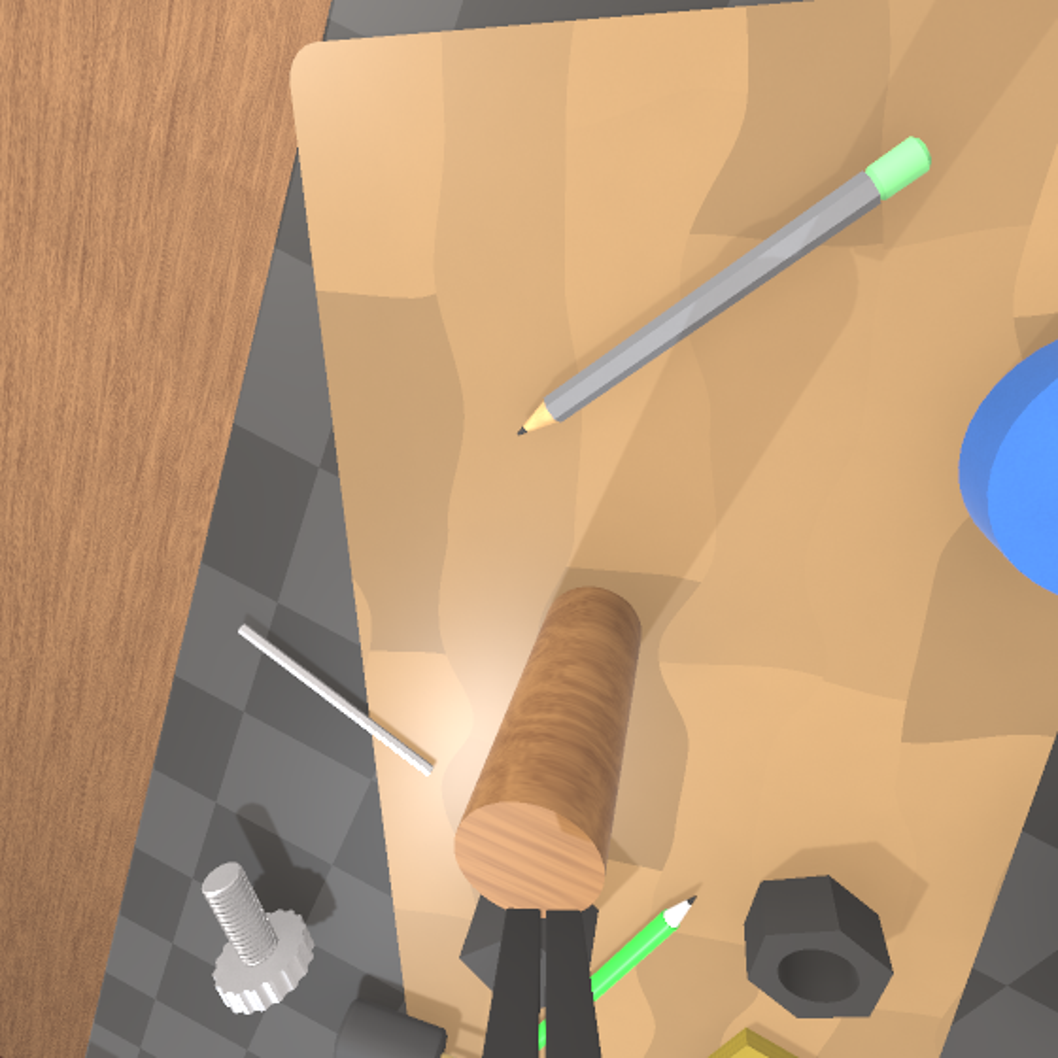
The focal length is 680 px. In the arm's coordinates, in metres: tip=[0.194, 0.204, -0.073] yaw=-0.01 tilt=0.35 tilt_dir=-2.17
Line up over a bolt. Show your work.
Bolt: at (255, 941)
Going straight down, the gripper lands at: (556, 877)
Gap right in the image ≈ -0.134 m
Gap up in the image ≈ -0.149 m
Image right, in the arm's axes = (cos(yaw), sin(yaw)) = (cos(-0.01), sin(-0.01)) = (1.000, -0.010)
Image up, in the arm's axes = (-sin(yaw), cos(yaw)) = (0.010, 1.000)
Move = gap right × image right + gap up × image up = -0.134 × (1.000, -0.010) + (-0.149) × (0.010, 1.000) = (-0.135, -0.148) m
New position = tip + move = (0.194, 0.204) + (-0.135, -0.148) = (0.059, 0.056) m
Distance to move = √((-0.135)² + (-0.148)²) = 0.200 m
Lined up before the move (within 0.02 m)? 0.200 ≥ 0.02, so no
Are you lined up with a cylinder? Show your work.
Cylinder: at (556, 762)
Going straight down, the gripper lands at: (556, 877)
Gap right in the image ≈ -0.002 m
Gap up in the image ≈ 0.018 m
Image right, in the arm's axes = (cos(yaw), sin(yaw)) = (cos(-0.01), sin(-0.01)) = (1.000, -0.010)
Image up, in the arm's axes = (-sin(yaw), cos(yaw)) = (0.010, 1.000)
Move = gap right × image right + gap up × image up = -0.002 × (1.000, -0.010) + 0.018 × (0.010, 1.000) = (-0.002, 0.018) m
New position = tip + move = (0.194, 0.204) + (-0.002, 0.018) = (0.192, 0.222) m
Distance to move = √((-0.002)² + 0.018²) = 0.018 m
Lined up (within 0.02 m)? 0.018 < 0.02, so yes
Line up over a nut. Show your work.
Nut: at (819, 924)
Going straight down, the gripper lands at: (556, 877)
Gap right in the image ≈ 0.071 m
Gap up in the image ≈ -0.081 m
Image right, in the arm's axes = (cos(yaw), sin(yaw)) = (cos(-0.01), sin(-0.01)) = (1.000, -0.010)
Image up, in the arm's axes = (-sin(yaw), cos(yaw)) = (0.010, 1.000)
Move = gap right × image right + gap up × image up = 0.071 × (1.000, -0.010) + (-0.081) × (0.010, 1.000) = (0.070, -0.082) m
New position = tip + move = (0.194, 0.204) + (0.070, -0.082) = (0.264, 0.122) m
Distance to move = √(0.070² + (-0.082)²) = 0.108 m
Lined up before the move (within 0.02 m)? 0.108 ≥ 0.02, so no
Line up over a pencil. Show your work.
Pencil: at (737, 280)
Going straight down, the gripper lands at: (556, 877)
Gap right in the image ≈ 0.025 m
Gap up in the image ≈ 0.105 m
Image right, in the arm's axes = (cos(yaw), sin(yaw)) = (cos(-0.01), sin(-0.01)) = (1.000, -0.010)
Image up, in the arm's axes = (-sin(yaw), cos(yaw)) = (0.010, 1.000)
Move = gap right × image right + gap up × image up = 0.025 × (1.000, -0.010) + 0.105 × (0.010, 1.000) = (0.026, 0.105) m
New position = tip + move = (0.194, 0.204) + (0.026, 0.105) = (0.220, 0.309) m
Distance to move = √(0.026² + 0.105²) = 0.108 m
Lined up before the move (within 0.02 m)? 0.108 ≥ 0.02, so no
